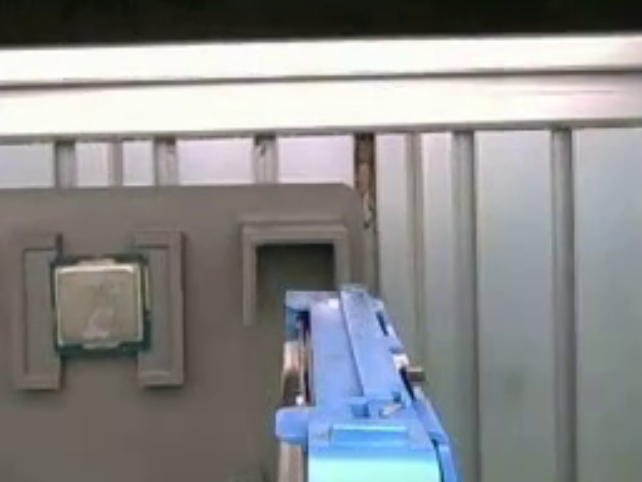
Of the spot at pixel (507, 187) and the disk near (354, 397), the one in front from the camera's view is the disk near (354, 397).
From the viewpoint of this photo, the spot at pixel (337, 194) is 15.4 in away.
The camera sees the spot at pixel (6, 342) at a depth of 15.3 in.
